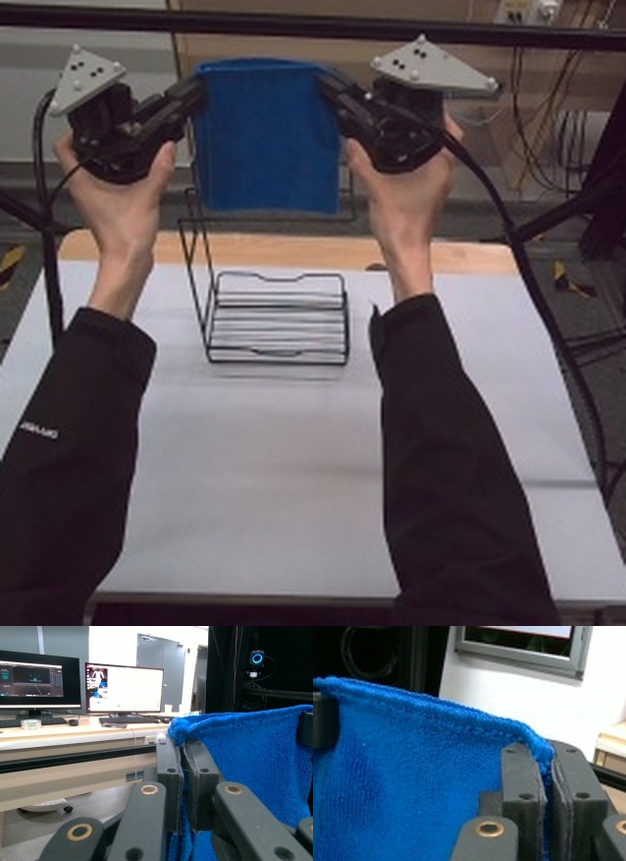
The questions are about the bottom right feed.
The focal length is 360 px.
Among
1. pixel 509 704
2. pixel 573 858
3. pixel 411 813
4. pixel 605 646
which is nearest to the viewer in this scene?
pixel 573 858

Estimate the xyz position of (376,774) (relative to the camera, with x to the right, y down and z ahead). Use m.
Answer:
(-0.043, 0.014, 0.174)

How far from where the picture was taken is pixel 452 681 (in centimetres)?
170.3

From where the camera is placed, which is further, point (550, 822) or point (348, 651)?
point (348, 651)

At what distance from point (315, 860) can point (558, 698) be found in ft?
4.119

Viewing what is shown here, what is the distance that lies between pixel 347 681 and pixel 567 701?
48.58 inches

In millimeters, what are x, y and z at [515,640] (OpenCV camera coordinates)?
(188, -413, 1429)

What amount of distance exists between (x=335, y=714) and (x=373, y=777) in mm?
37

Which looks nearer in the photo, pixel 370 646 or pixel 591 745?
pixel 591 745

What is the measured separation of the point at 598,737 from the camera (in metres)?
1.273

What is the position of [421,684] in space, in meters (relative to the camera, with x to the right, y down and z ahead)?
(-0.187, -0.236, 1.475)

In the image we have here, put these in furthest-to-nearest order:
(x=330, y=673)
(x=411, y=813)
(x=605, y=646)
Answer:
(x=330, y=673)
(x=605, y=646)
(x=411, y=813)

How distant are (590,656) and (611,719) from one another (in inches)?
10.63

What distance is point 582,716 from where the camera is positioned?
1.300 metres

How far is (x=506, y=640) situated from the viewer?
1.461m

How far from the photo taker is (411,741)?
164 mm

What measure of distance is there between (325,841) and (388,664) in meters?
1.382

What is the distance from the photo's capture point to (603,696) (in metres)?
1.299

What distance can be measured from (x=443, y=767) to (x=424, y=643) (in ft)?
4.412

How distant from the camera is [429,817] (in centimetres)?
15.7

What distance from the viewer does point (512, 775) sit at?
3.54 inches

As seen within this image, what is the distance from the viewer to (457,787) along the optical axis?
0.144 meters

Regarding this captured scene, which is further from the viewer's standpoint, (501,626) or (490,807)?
(501,626)
